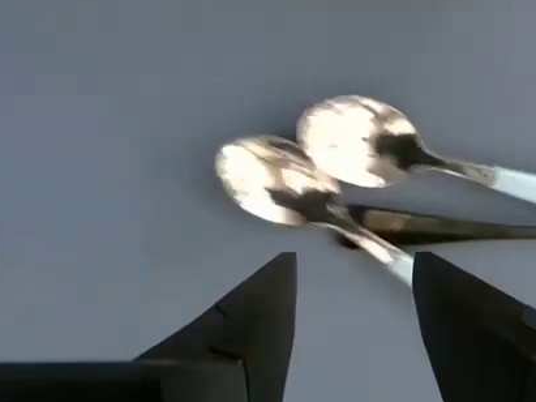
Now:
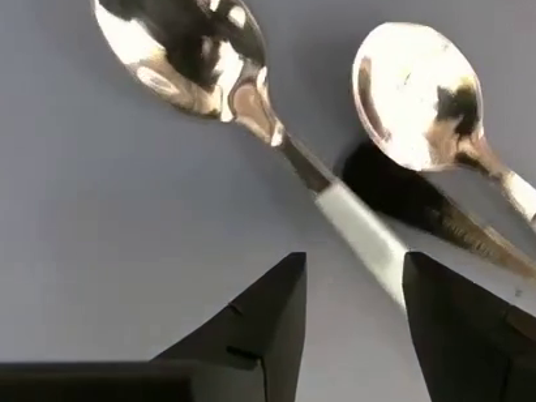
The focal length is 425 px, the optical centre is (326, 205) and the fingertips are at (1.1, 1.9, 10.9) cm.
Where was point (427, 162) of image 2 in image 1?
[382, 183]
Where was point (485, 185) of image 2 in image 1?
[445, 175]
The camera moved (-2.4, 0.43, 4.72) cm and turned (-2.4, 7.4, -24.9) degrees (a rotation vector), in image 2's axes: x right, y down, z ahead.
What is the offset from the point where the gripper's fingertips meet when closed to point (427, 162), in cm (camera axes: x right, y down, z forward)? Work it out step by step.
In image 1: (382, 183)
Lens distortion: small
Without the rotation = (382, 183) rotated by (2.4, -7.4, 24.9) degrees = (336, 180)
Shift in x = 336 - 427 = -91 px
Pixels from centre = 336 - 326 = 10 px
Depth = (focal length × move right - pixels from centre × move ahead) / shift = (425 × (-2.4) - 10 × 4.72) / (-91) = (-1020 - 47.2) / (-91) = -1067.2 / (-91) = 11.7 cm
Right of the camera = (x - centre x) × depth / focal length = (427 - 326) × 11.7 / 425 = 2.8 cm
Down from the camera = (y - centre y) × depth / focal length = (162 - 205) × 11.7 / 425 = -1.2 cm
Offset = (right, down, depth) - fingertips = (2.8, -1.2, 11.7) - (1.1, 1.9, 10.9) = (1.7, -3.1, 0.8) cm
Is that point where the fingertips would close? no
